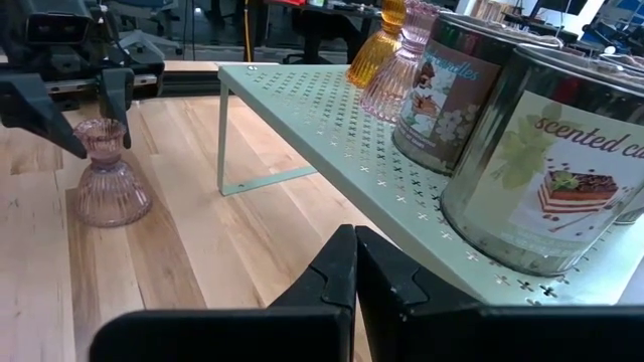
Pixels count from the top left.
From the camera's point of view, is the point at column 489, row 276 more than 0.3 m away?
Nope
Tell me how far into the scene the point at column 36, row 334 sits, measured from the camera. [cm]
Approximately 22.6 cm
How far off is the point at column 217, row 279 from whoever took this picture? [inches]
Approximately 11.5 in
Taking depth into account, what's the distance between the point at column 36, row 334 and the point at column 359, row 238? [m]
Approximately 0.268 m
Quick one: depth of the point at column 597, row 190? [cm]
Approximately 12.8 cm
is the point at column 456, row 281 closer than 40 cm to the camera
Yep
